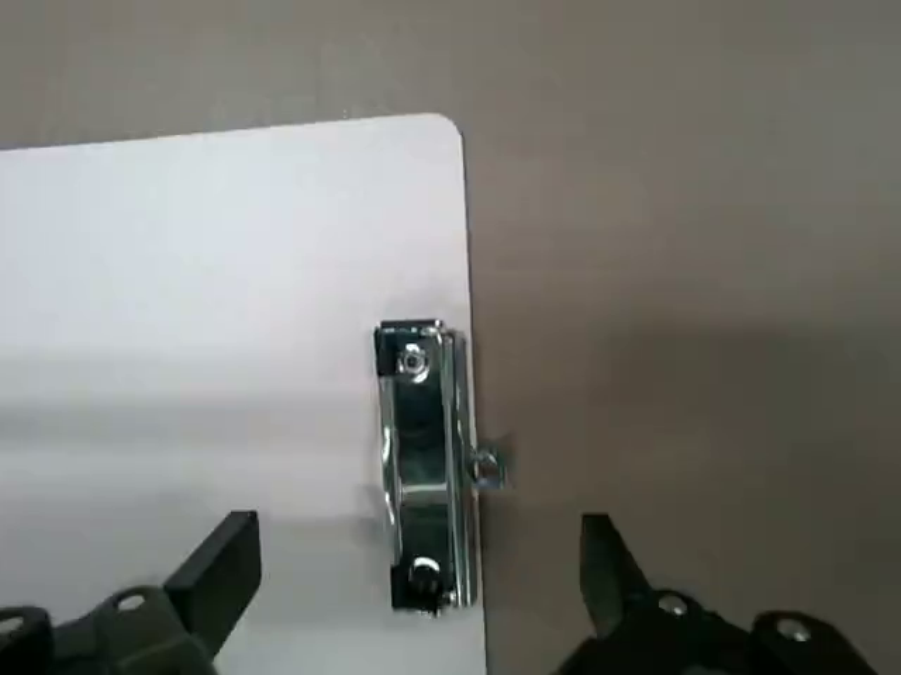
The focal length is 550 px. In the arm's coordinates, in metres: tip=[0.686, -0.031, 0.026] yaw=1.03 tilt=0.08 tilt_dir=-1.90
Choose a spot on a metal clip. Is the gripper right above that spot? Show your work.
Metal clip: at (432, 470)
Spot straight below the gripper: (430, 501)
Error right in the picture ~ 0.001 m
Error up in the picture ~ 0.010 m
Picture right, in the arm's axes = (cos(yaw), sin(yaw)) = (cos(1.03), sin(1.03)) = (0.515, 0.857)
Picture up, in the arm's axes = (-sin(yaw), cos(yaw)) = (-0.857, 0.515)
Move = error right * picture right + error up * picture up = 0.001 * (0.515, 0.857) + 0.010 * (-0.857, 0.515) = (-0.008, 0.006) m
Target = tip + move = (0.686, -0.031) + (-0.008, 0.006) = (0.678, -0.025) m
Length of the move = sqrt((-0.008)**2 + 0.006**2) = 0.010 m
Lined up (within 0.02 m)? 0.010 < 0.02, so yes
